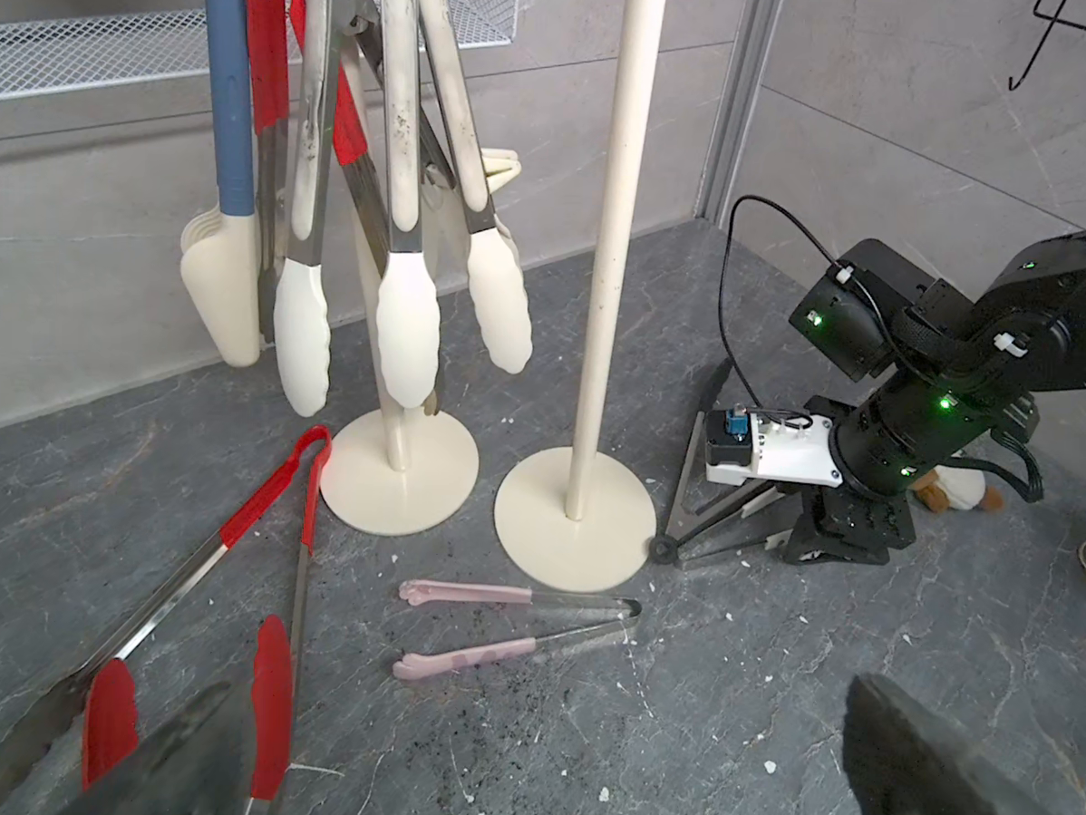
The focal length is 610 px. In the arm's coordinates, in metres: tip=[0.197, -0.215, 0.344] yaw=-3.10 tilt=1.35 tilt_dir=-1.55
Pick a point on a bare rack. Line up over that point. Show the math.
Bare rack: at (606, 251)
Where the gripper would land: below the picture
Offset right in the picture ≈ 0.043 m
Offset up in the picture ≈ 0.291 m
Picture right, in the arm's axes = (cos(yaw), sin(yaw)) = (cos(-3.10), sin(-3.10)) = (-0.999, -0.042)
Picture up, in the arm's axes = (-sin(yaw), cos(yaw)) = (0.042, -0.999)
Move = offset right * picture right + offset up * picture up = 0.043 * (-0.999, -0.042) + 0.291 * (0.042, -0.999) = (-0.031, -0.293) m
Target = tip + move = (0.197, -0.215) + (-0.031, -0.293) = (0.166, -0.508) m
Length of the move = sqrt((-0.031)^2 + (-0.293)^2) = 0.295 m
Lined up already (within 0.02 m)? 0.295 >= 0.02, so no
